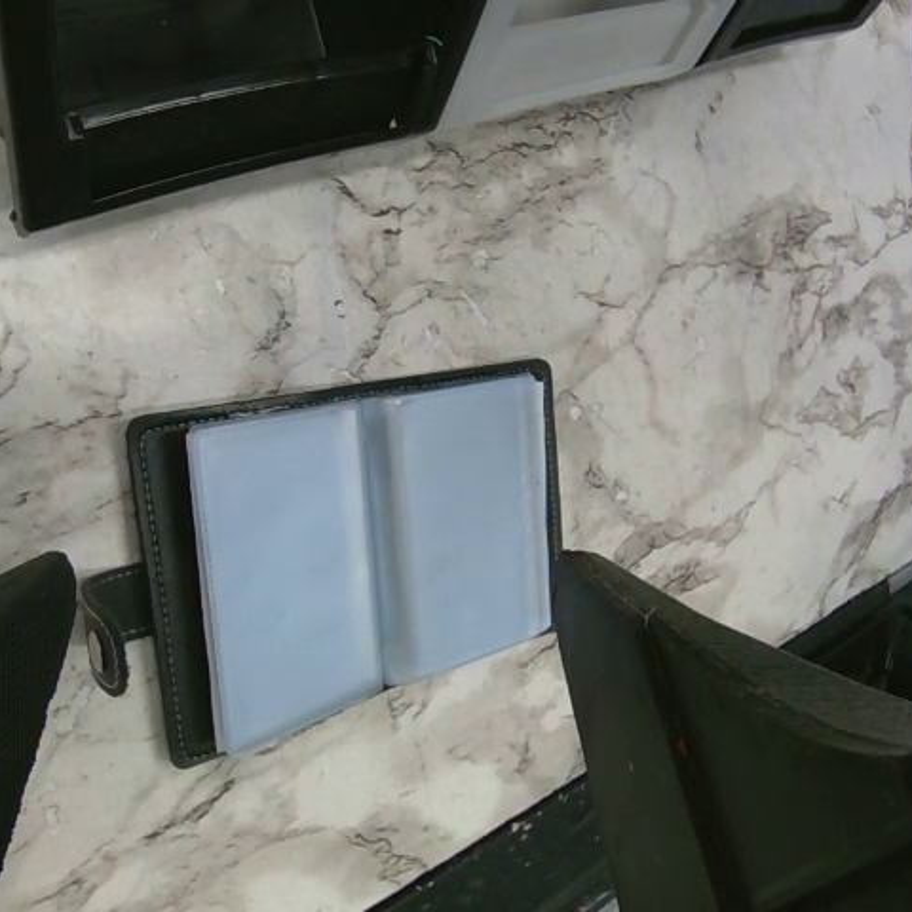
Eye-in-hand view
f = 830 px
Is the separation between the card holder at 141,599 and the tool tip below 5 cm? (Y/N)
N

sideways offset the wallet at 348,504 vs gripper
Right: 0.6 cm

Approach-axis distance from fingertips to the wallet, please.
7.3 cm

